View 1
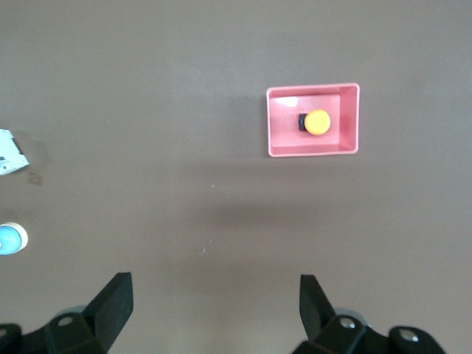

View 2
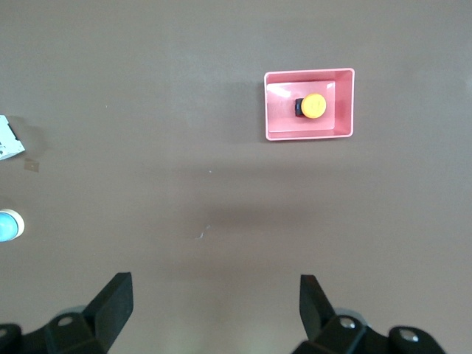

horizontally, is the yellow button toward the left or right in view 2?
right
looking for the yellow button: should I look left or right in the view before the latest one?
right
